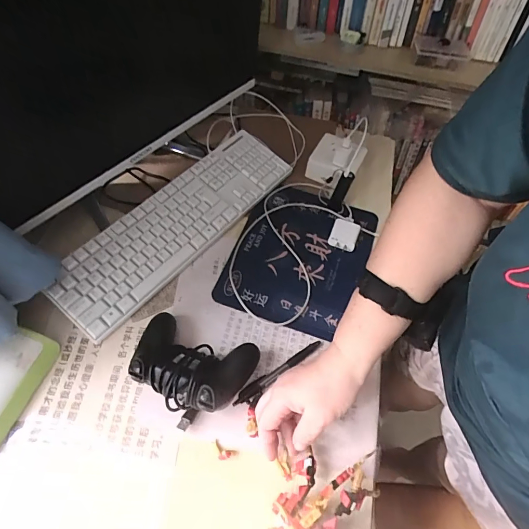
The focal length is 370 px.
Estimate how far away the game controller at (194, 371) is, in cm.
44.8
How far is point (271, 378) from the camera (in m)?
0.48
